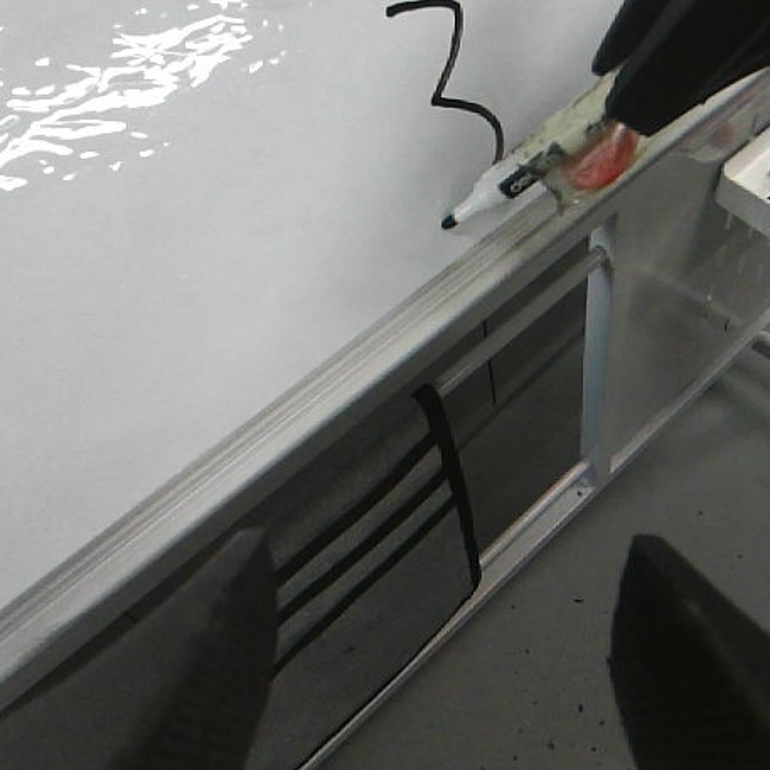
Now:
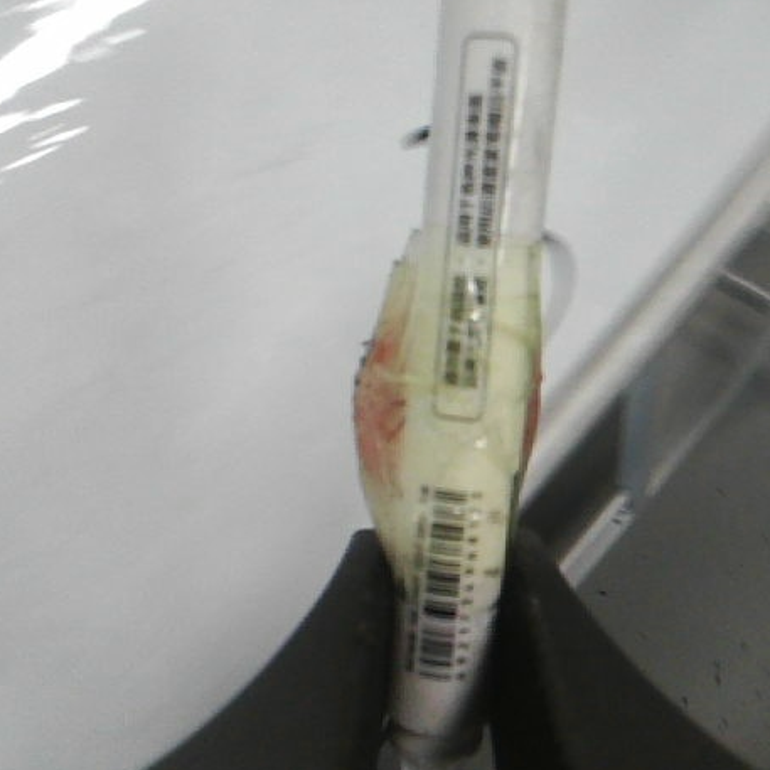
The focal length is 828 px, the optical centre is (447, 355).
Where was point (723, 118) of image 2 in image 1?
hidden
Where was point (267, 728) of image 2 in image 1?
on the gripper
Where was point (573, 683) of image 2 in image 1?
on the gripper
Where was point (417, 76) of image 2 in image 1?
out of view
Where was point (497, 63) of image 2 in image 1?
out of view
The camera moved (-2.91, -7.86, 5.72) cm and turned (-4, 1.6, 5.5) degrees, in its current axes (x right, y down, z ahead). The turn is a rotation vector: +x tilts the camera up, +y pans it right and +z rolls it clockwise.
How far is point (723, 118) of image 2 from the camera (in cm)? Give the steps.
In image 1: hidden, so can't triangulate
Depth ≈ 29.5 cm
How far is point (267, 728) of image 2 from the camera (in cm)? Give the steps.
In image 1: it moves with the camera, so can't triangulate
Depth ≈ 6.8 cm
